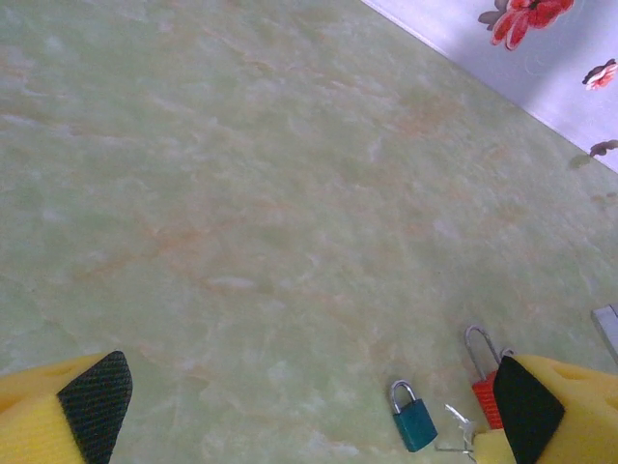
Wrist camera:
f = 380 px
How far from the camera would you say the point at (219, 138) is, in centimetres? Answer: 28.9 centimetres
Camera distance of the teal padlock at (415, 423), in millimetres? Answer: 248 millimetres
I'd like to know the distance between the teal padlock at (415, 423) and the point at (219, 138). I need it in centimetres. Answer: 24.5 centimetres
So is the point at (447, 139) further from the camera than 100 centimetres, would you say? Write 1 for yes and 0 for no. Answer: 0
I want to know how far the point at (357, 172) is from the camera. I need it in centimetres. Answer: 34.5 centimetres
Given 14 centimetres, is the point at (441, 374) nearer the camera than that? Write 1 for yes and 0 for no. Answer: 0
